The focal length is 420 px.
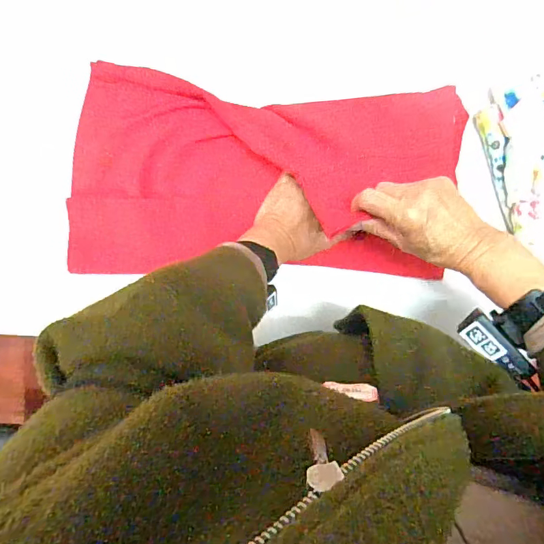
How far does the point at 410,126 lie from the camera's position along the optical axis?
1.663ft

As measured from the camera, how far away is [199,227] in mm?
538

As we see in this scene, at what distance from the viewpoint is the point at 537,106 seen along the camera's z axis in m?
0.471

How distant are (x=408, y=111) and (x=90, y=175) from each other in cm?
38.6

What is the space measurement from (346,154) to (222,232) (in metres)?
0.184

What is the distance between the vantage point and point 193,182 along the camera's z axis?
0.522 metres

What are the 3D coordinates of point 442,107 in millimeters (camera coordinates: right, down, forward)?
(205, -198, 498)

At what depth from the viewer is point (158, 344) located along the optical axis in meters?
0.270

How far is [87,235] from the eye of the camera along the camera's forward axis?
0.511 meters

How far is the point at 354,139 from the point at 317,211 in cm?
9.7

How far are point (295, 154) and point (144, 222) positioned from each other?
0.666ft

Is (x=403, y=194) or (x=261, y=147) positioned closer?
(x=403, y=194)

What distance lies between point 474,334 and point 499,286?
5.2cm

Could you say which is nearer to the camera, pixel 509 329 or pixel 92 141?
pixel 509 329

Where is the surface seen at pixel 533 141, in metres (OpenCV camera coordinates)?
(0.304, -0.152, 0.476)

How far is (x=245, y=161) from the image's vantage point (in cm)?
51.1

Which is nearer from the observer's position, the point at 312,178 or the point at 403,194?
the point at 403,194

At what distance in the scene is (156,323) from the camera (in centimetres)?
28.1

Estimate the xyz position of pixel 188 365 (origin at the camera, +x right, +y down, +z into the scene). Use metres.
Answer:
(-0.054, 0.061, 0.272)

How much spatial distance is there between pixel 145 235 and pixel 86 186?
0.279 feet

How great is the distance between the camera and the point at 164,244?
0.535 m
